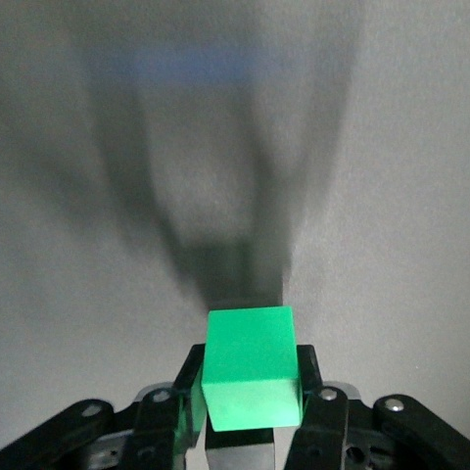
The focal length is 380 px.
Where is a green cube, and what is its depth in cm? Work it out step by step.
Position in the image: (250, 382)
Edges: (246, 308), (253, 428)
Size in the image = √((253 − 246)² + (428 − 308)²) = 120 px
Real size ≈ 4.4 cm
Depth = focal length × real size ÷ size in the image = 380 × 4.4 ÷ 120 = 13.9 cm
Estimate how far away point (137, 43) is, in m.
0.116
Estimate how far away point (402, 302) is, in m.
0.191
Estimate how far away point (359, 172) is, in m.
0.148
